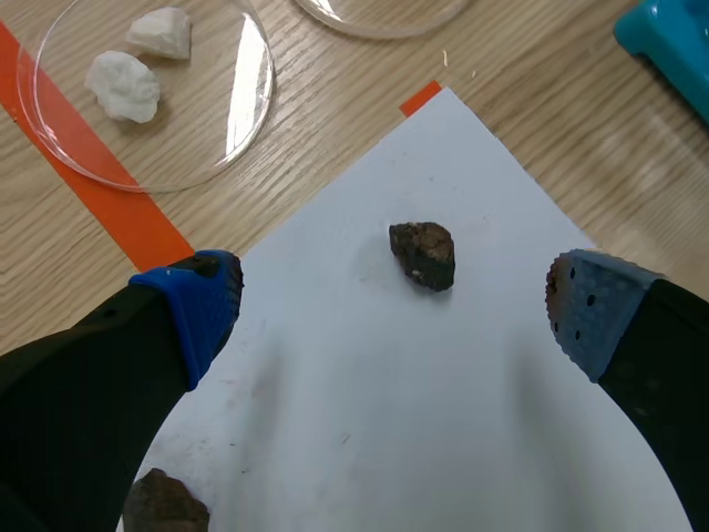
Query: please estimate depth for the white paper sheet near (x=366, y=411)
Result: 15.7 cm.
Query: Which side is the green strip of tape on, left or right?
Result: The long strip on the left is orange, not green.
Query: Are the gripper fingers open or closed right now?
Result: They're open, with nothing held between them.
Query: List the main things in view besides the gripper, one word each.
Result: rocks, paper, dishes, tape, table
